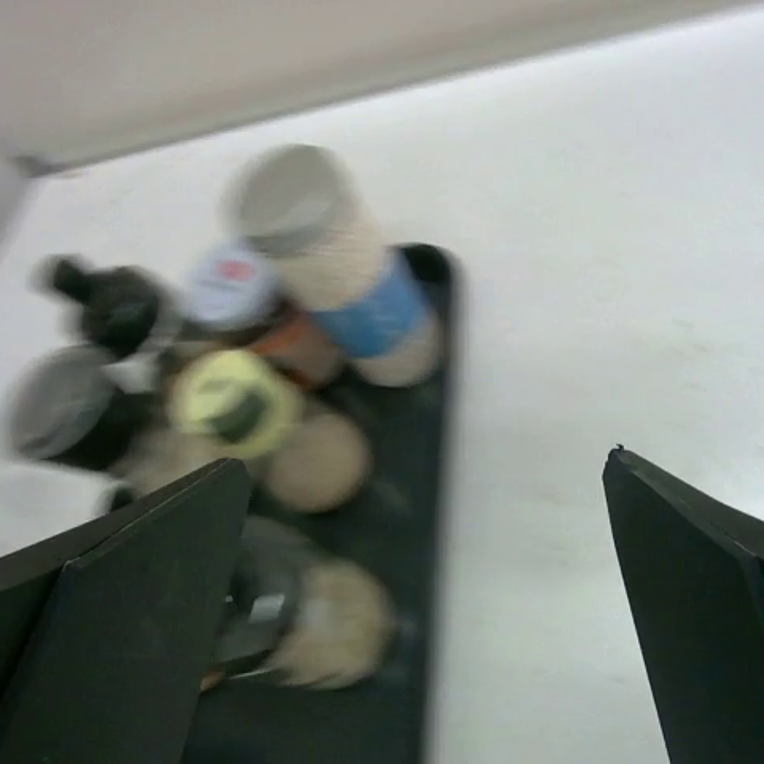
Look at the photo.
For the fingers to line up with the black tray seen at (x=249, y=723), the hand should shift 9.9 cm left.
Measured from the camera, the black tray is 32.8 cm away.
